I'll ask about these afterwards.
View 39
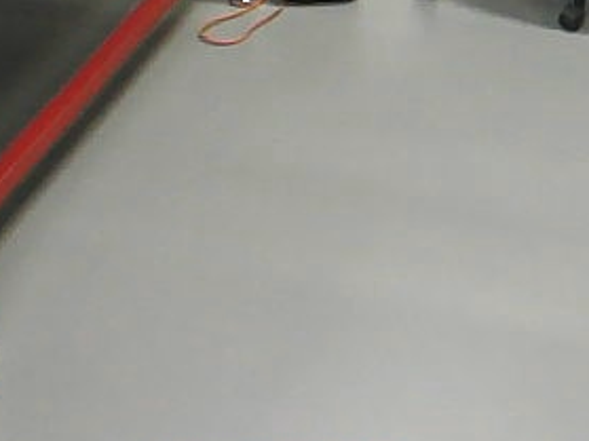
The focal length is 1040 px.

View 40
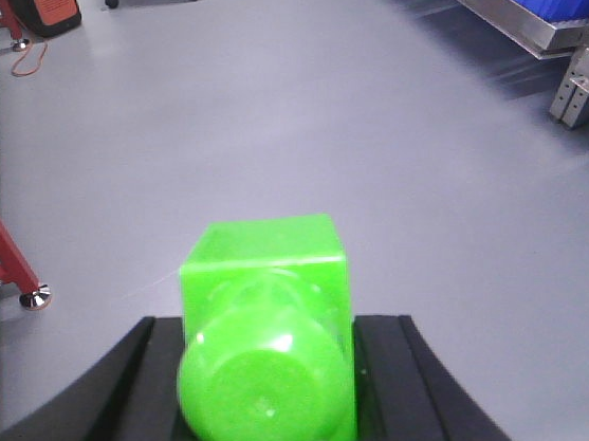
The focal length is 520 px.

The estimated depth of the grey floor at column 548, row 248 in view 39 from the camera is 1.95 m.
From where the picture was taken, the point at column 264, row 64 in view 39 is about 2.43 m away.
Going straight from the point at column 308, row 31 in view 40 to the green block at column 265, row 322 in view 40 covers 2.33 m.
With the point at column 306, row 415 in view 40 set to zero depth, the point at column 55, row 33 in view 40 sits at 2.14 m.
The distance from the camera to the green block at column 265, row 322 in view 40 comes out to 0.10 m.
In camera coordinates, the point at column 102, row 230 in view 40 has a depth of 1.53 m.
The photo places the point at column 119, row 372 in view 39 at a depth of 1.66 m.
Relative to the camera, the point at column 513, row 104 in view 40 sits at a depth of 1.97 m.
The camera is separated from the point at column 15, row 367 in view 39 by 1.65 m.
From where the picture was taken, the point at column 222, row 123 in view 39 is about 2.23 m away.
